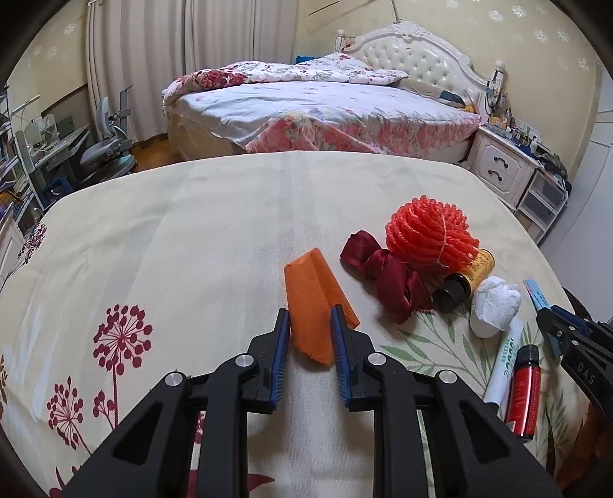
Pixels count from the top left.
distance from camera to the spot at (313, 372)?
around 0.116 m
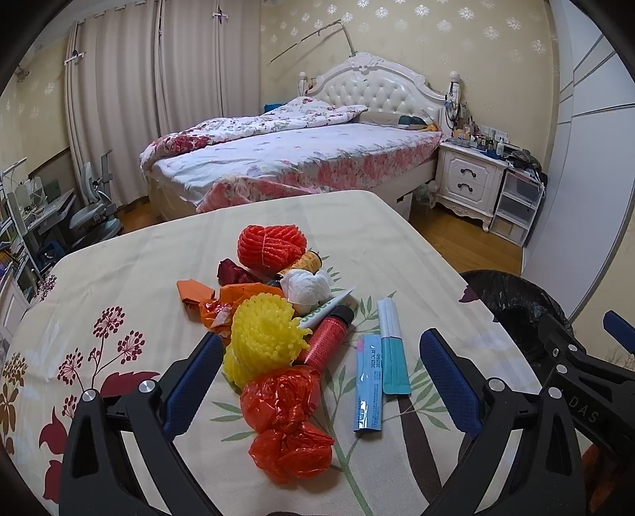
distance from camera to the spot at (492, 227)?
around 1.528 m
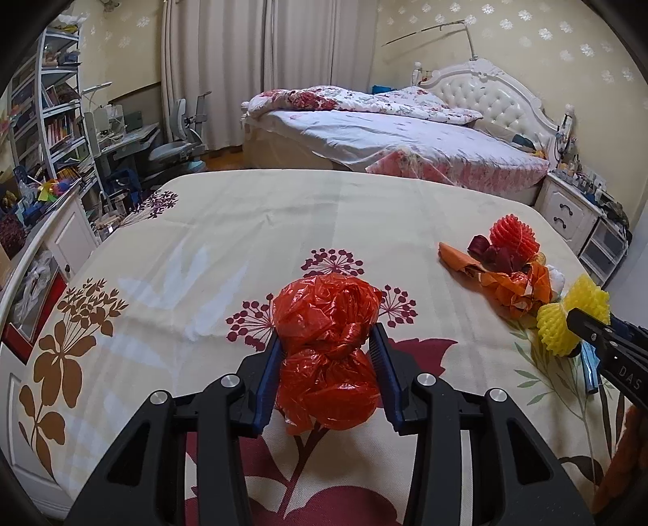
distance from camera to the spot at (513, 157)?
around 0.984 m
